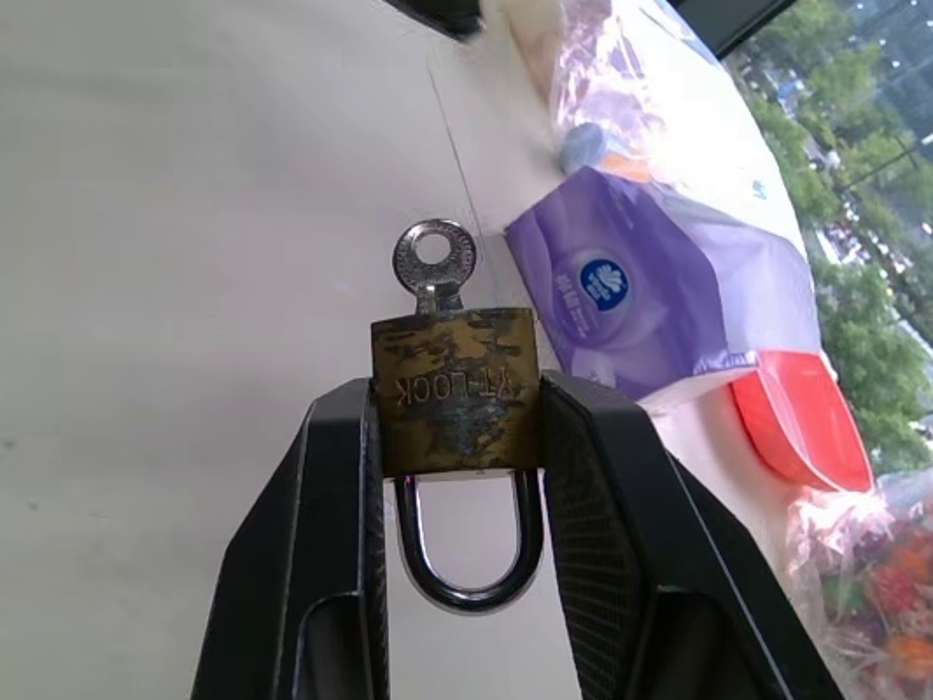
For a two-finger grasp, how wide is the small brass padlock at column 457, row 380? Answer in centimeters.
2.1 cm
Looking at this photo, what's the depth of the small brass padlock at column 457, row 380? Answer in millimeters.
94 mm
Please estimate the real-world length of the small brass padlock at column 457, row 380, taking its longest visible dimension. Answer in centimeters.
6.3 cm
